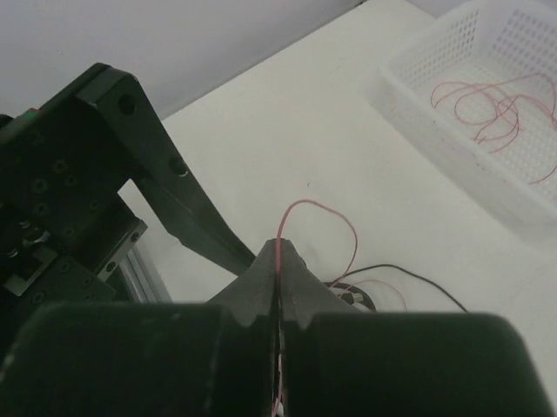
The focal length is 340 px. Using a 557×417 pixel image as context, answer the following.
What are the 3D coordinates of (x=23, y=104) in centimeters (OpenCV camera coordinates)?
(-42.6, -17.3, 55.2)

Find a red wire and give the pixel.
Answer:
(305, 201)

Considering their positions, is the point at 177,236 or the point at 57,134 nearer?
the point at 57,134

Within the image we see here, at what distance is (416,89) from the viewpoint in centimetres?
58.2

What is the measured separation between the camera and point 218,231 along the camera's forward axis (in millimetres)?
157

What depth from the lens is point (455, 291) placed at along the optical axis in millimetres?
448

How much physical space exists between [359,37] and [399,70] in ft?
0.70

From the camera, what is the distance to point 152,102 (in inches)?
27.14

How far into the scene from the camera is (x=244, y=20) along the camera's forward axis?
66.8 centimetres

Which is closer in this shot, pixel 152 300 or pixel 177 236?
pixel 177 236

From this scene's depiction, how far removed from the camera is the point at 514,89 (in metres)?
0.57

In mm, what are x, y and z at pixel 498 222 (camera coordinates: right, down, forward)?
(314, 20, 482)

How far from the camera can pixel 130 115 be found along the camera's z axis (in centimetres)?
12.2

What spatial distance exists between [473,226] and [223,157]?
0.41 m

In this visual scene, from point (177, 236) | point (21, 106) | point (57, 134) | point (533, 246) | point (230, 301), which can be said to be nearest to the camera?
point (230, 301)

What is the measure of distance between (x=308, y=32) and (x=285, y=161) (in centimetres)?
36.5

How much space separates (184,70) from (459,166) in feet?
1.77

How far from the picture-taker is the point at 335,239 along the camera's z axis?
0.50m
